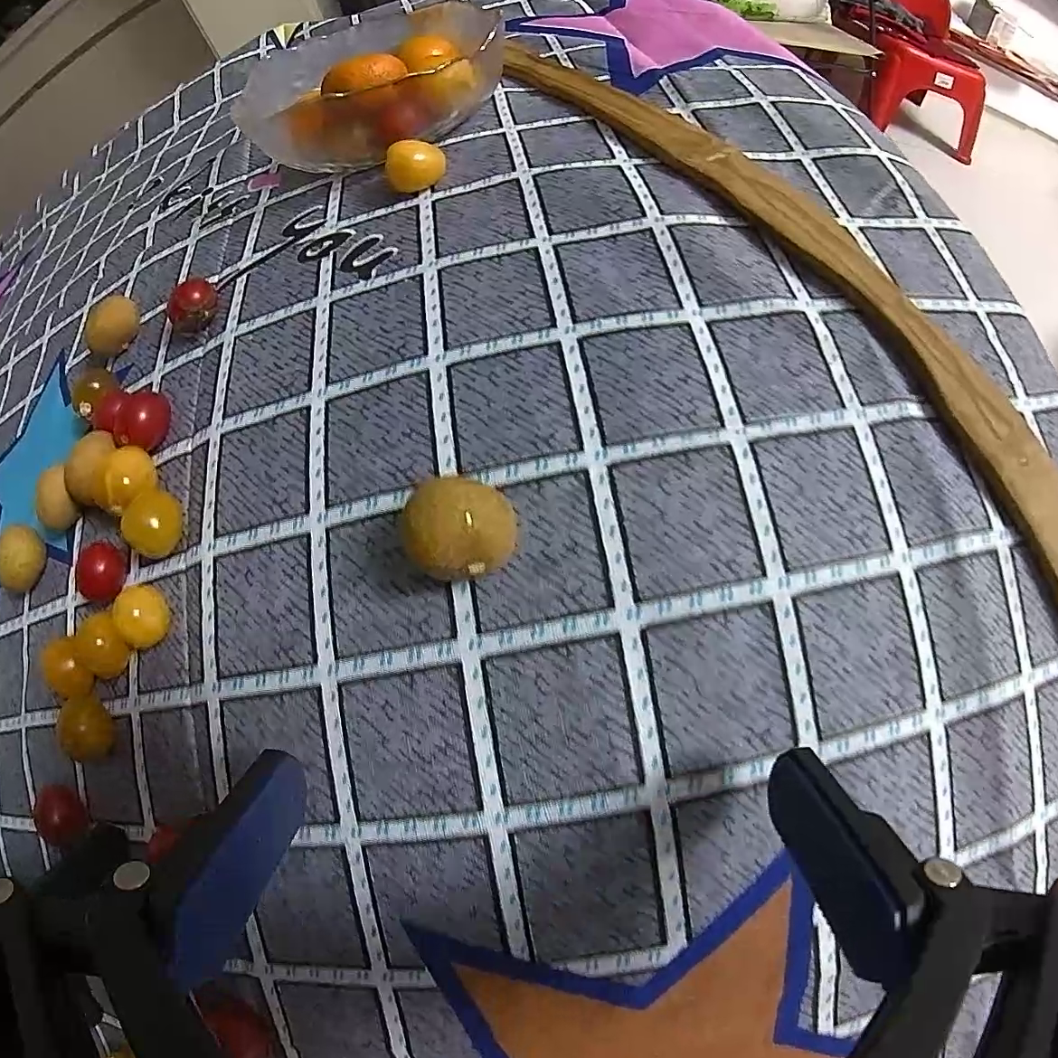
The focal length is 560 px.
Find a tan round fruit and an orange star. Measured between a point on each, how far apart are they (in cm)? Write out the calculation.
Tan round fruit: pixel (459, 528), depth ≈ 12.3 cm
Orange star: pixel (640, 1048), depth ≈ 10.9 cm
Difference in the image plane ≈ 14.1 cm
Depth difference = 12.3 − 10.9 = 1.4 cm
Straight-line distance = √(difference in the image plane² + depth difference²) = √(14.1² + 1.4²) = 14.2 cm
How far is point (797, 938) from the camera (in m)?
0.111
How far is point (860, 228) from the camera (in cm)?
14.7
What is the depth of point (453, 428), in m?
0.148
